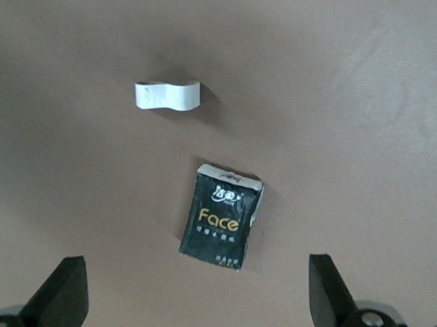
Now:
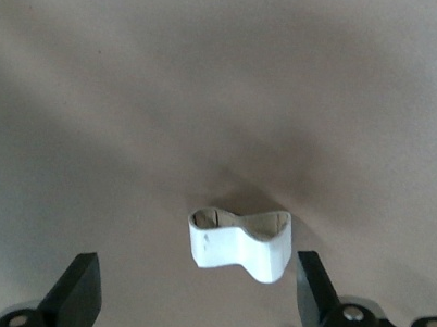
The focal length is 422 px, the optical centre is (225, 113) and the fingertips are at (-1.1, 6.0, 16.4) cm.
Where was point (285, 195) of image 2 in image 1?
[197, 71]
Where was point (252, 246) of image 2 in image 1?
[174, 89]
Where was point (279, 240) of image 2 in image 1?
[191, 87]
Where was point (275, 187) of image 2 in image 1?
[191, 67]
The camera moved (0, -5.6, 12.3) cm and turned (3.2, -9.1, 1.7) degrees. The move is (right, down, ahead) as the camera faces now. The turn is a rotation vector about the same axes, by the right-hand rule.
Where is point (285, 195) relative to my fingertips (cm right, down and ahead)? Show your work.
Same point in image 1: (197, 71)
Lens distortion: small
Without the rotation = (197, 71) rotated by (-3.2, 9.1, -1.7) degrees = (263, 95)
Shift in y = 95 - 195 = -100 px
Pixels from centre = 95 - 113 = -18 px
Depth = (focal length × move down - pixels from centre × move ahead) / shift = (422 × (-5.6) - (-18) × 12.3) / (-100) = (-2363.2 - (-221.4)) / (-100) = -2141.8 / (-100) = 21.4 cm
Right of the camera = (x - centre x) × depth / focal length = (285 - 225) × 21.4 / 422 = 3.0 cm
Down from the camera = (y - centre y) × depth / focal length = (195 - 113) × 21.4 / 422 = 4.2 cm
From the fingertips = (right, down, depth) - fingertips = (3.0, 4.2, 21.4) - (-1.1, 6.0, 16.4) = (4.1, -1.8, 5.0) cm
Between the fingers? no
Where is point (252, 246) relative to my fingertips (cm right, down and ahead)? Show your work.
Same point in image 1: (174, 89)
Lens distortion: small
Without the rotation = (174, 89) rotated by (-3.2, 9.1, -1.7) degrees = (241, 113)
Shift in y = 113 - 246 = -133 px
Pixels from centre = 113 - 113 = 0 px
Depth = (focal length × move down - pixels from centre × move ahead) / shift = (422 × (-5.6) - 0 × 12.3) / (-133) = (-2363.2 - 0) / (-133) = -2363.2 / (-133) = 17.8 cm
Right of the camera = (x - centre x) × depth / focal length = (252 - 225) × 17.8 / 422 = 1.1 cm
Down from the camera = (y - centre y) × depth / focal length = (246 - 113) × 17.8 / 422 = 5.6 cm
From the fingertips = (right, down, depth) - fingertips = (1.1, 5.6, 17.8) - (-1.1, 6.0, 16.4) = (2.2, -0.4, 1.4) cm
Between the fingers? maybe
